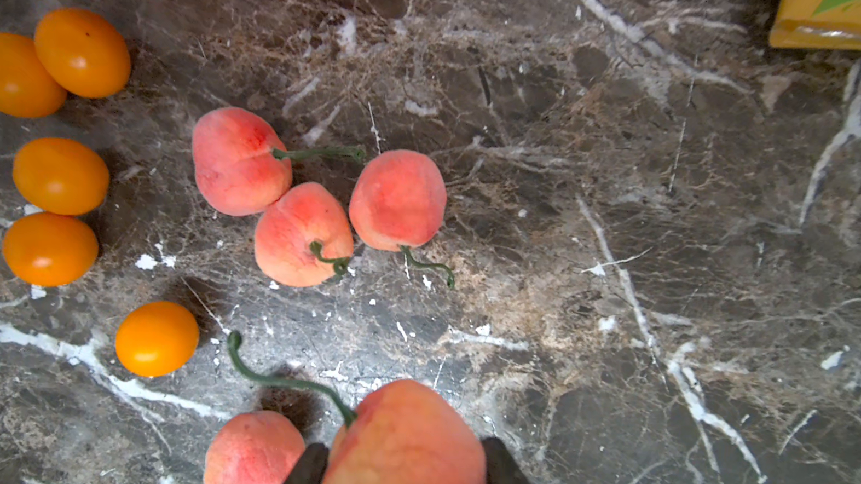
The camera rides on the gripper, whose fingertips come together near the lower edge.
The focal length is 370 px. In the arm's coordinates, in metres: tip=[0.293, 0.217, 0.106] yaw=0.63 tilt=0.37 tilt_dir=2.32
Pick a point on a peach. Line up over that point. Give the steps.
Peach: at (254, 452)
Where the gripper would land: (406, 461)
Gap right in the image: about -0.073 m
Gap up in the image: about -0.042 m (as if seen from straight overhead; perspective puts the point's pixel above the landing spot)
Image right, in the arm's axes = (cos(yaw), sin(yaw)) = (cos(0.63), sin(0.63)) = (0.808, 0.589)
Image up, in the arm's axes = (-sin(yaw), cos(yaw)) = (-0.589, 0.808)
Move = gap right * image right + gap up * image up = -0.073 * (0.808, 0.589) + (-0.042) * (-0.589, 0.808) = (-0.034, -0.077) m
Goal = tip + move = (0.293, 0.217) + (-0.034, -0.077) = (0.259, 0.140) m
Distance to move = sqrt((-0.034)^2 + (-0.077)^2) = 0.084 m
Lined up to begin with (within 0.02 m)? 0.084 >= 0.02, so no
